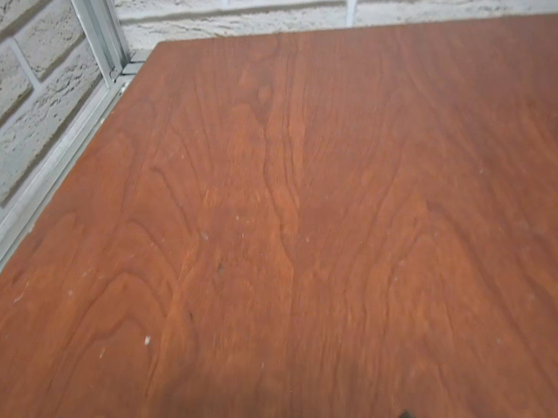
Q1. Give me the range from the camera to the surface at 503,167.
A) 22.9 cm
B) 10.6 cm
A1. A

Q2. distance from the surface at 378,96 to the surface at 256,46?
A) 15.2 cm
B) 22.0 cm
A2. A

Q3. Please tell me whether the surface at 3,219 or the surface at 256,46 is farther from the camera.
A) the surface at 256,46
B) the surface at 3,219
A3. A

